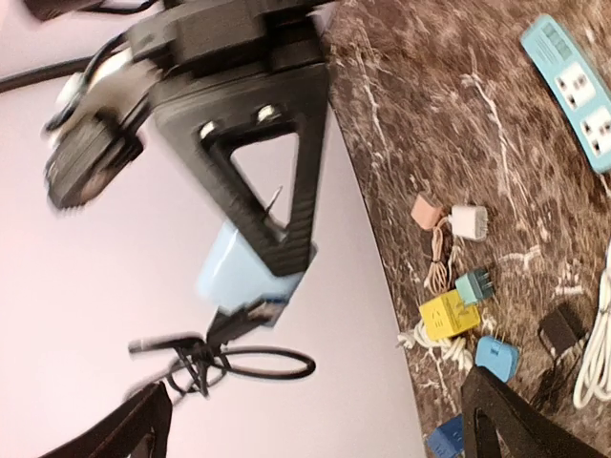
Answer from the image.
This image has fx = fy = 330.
10 centimetres forward along the gripper axis — would that still leave it short of the light blue plug at (x=495, y=355)?
Answer: Yep.
What is the separation between the fingertips and the yellow cube adapter? I need it in cm. Say it as you would aloud.
Answer: Thirty-eight centimetres.
Which way should I jog the tool to line it up with the light blue plug at (x=495, y=355), left or right?
Answer: Right.
